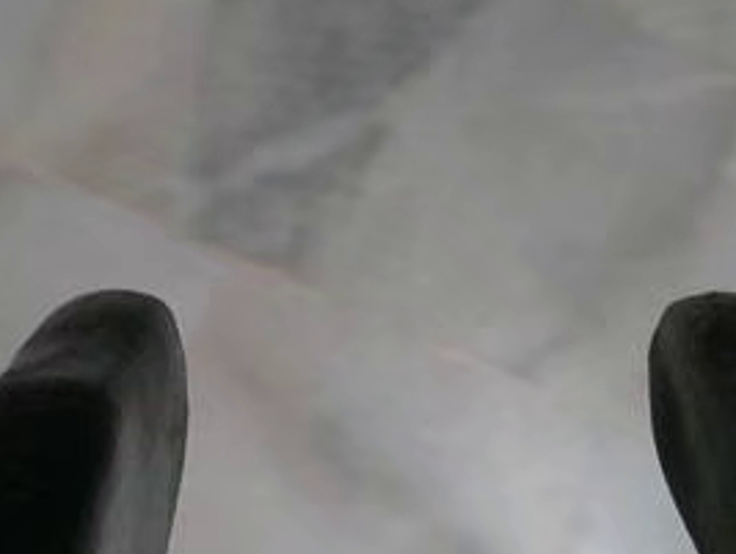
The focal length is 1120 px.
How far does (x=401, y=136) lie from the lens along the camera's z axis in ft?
2.361

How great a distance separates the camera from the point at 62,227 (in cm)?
67.9

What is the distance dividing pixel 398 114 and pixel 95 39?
20.4cm

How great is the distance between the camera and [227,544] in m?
0.639

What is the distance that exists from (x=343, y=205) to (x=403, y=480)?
173 mm

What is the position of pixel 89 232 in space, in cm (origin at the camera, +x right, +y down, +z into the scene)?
(-17.2, -2.7, 68.0)

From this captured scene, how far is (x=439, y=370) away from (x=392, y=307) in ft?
0.155

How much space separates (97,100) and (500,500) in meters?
0.351

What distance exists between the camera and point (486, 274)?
70.0cm

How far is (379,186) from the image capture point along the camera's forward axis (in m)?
0.708

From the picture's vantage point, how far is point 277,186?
0.700 metres

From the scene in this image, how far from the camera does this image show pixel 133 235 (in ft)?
2.238

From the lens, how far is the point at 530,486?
670 mm

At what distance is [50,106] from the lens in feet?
2.305

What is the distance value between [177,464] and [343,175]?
61.3 centimetres

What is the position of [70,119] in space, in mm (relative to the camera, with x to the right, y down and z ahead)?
(-189, -100, 700)

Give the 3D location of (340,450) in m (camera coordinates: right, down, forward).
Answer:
(-0.016, 0.103, 0.661)
